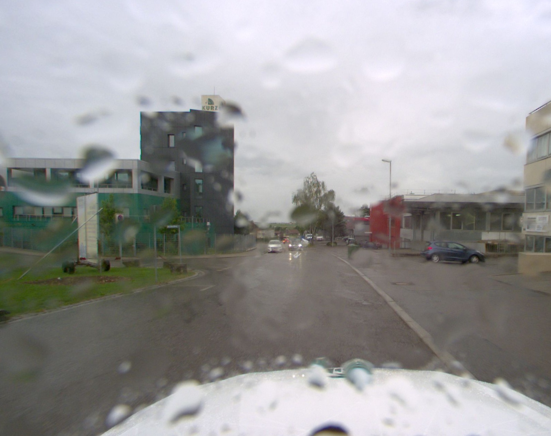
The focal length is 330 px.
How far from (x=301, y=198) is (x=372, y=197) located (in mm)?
16969

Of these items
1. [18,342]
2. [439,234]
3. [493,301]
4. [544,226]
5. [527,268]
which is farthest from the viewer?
[439,234]

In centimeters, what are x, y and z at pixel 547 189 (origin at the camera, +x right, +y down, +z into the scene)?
(1668, -182, 1800)

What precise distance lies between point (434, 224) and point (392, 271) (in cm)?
2242

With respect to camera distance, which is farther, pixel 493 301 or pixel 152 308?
pixel 152 308

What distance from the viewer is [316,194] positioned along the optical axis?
213 ft

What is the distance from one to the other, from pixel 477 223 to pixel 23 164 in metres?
55.1

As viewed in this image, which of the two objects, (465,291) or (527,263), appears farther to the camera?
(527,263)

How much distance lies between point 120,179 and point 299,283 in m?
15.2

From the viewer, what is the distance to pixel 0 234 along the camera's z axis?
8.61 m

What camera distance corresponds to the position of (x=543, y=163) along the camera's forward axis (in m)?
18.5

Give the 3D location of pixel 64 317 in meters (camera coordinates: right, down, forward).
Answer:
(-4.28, 2.09, 7.82)

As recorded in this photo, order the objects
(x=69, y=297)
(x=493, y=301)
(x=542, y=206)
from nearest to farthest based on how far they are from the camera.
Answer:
(x=493, y=301), (x=69, y=297), (x=542, y=206)

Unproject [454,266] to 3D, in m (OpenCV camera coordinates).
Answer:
(9.74, 2.57, 16.60)

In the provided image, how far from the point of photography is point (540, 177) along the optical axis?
61.4 ft

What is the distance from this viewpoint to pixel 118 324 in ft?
22.8

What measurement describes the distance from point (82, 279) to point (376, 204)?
6024cm

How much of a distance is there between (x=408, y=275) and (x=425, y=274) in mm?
857

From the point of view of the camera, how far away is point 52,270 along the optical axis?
2238 centimetres

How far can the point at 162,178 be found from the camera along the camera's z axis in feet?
170

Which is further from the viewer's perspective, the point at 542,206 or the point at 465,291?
the point at 542,206

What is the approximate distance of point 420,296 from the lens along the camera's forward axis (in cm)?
791

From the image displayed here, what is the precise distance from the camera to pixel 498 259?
908 inches
